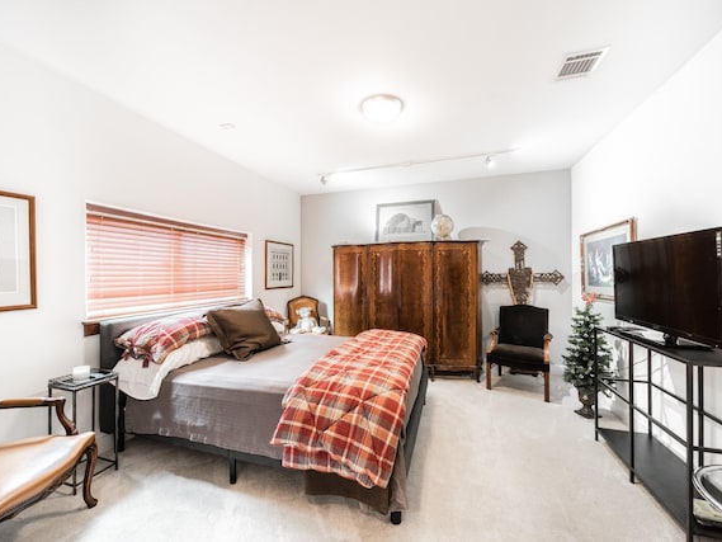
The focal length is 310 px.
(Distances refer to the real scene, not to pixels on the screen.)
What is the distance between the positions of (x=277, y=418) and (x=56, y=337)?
64.8 inches

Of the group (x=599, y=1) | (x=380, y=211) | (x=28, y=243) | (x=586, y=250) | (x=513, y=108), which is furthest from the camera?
(x=380, y=211)

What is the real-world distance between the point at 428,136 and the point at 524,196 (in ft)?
6.59

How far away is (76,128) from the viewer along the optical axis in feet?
7.15

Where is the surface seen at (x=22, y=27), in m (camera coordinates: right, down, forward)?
(-1.85, -1.33, 1.67)

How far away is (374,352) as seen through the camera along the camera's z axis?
253 cm

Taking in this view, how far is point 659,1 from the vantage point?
1.53 meters

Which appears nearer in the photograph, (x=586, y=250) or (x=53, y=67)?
(x=53, y=67)

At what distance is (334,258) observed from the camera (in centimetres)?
444

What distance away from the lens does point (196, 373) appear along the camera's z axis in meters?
2.20

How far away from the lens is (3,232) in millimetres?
1829

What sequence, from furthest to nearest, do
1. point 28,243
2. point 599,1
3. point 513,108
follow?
point 513,108, point 28,243, point 599,1

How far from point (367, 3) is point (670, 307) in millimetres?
2380

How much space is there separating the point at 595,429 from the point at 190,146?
4437mm

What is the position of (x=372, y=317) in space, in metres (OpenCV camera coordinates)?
(0.15, 0.64, 4.22)

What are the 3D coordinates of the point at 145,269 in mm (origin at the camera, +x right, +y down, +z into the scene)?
(-1964, -11, 2787)

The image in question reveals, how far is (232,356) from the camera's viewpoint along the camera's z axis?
8.48ft

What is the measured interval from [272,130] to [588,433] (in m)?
3.86

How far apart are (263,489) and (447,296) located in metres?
2.84

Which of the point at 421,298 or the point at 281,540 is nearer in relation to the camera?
the point at 281,540

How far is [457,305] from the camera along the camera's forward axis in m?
3.92

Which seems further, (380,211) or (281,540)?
(380,211)

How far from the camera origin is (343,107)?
247 cm
